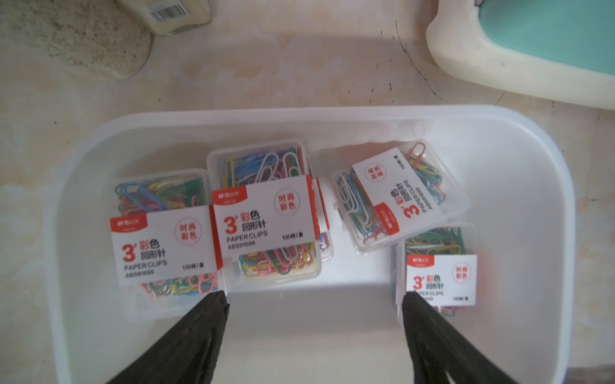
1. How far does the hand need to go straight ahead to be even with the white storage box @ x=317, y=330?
37 millimetres
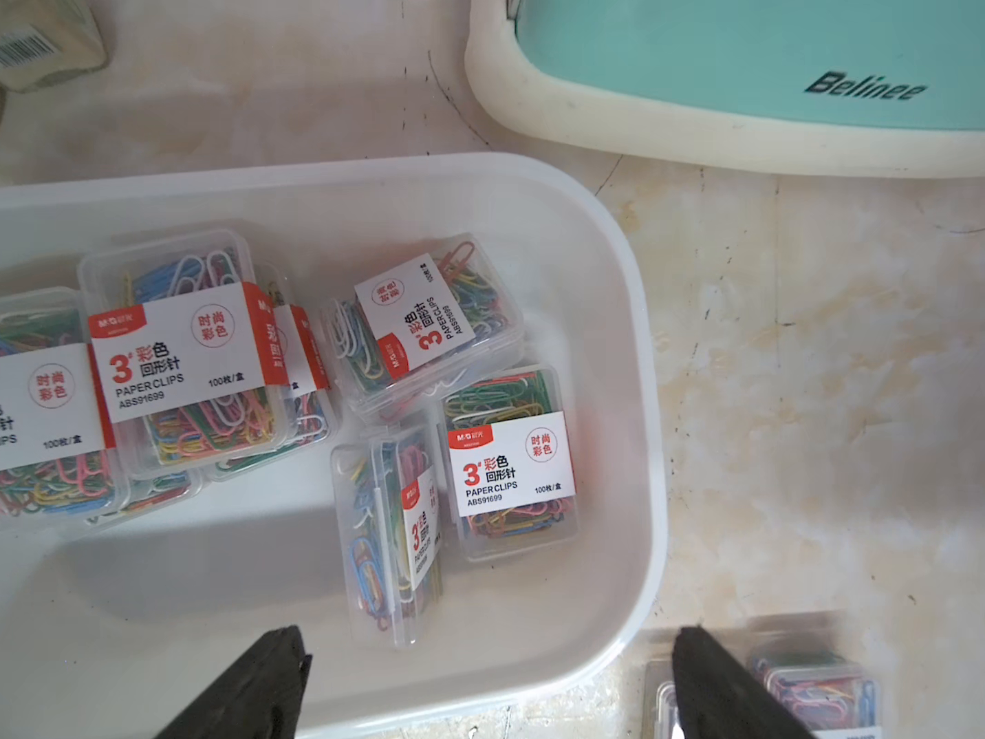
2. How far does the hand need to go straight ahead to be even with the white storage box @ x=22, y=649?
46 millimetres
